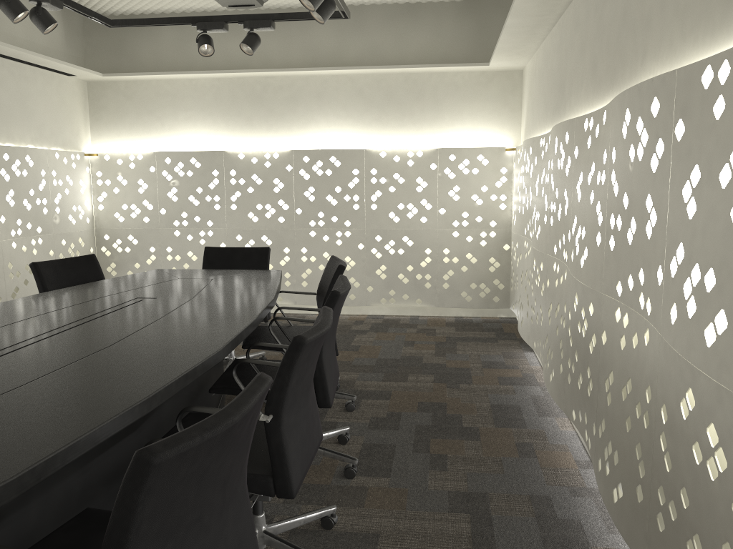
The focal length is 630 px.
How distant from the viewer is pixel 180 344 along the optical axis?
6.36 feet

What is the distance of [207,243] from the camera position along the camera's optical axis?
546cm

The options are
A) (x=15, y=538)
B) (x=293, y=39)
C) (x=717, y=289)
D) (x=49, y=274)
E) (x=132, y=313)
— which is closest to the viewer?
(x=717, y=289)

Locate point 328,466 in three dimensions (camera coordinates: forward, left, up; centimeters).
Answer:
(258, 15, -78)

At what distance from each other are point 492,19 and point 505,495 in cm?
395

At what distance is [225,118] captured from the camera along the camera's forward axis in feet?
17.8

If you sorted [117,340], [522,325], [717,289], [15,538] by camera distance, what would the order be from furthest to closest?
[522,325]
[117,340]
[15,538]
[717,289]

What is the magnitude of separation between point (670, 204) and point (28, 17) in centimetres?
487

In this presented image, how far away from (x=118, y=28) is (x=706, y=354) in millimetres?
5476

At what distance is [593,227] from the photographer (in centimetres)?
232

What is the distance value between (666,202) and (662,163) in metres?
0.11

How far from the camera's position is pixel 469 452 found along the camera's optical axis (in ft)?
8.86

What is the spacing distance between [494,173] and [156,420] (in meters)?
3.65

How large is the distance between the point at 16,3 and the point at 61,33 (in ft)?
8.35

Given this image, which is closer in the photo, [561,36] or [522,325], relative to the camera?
[561,36]

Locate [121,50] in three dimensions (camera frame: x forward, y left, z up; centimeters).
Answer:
(543, 210, 192)

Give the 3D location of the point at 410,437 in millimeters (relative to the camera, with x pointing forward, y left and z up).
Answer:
(2871, -199, -737)

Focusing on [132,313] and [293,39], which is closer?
[132,313]

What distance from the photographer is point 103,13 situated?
201 inches

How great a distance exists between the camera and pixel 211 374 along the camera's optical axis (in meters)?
2.85

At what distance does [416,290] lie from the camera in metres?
5.30

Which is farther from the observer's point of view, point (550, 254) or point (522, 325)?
point (522, 325)

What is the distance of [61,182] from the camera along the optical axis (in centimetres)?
516
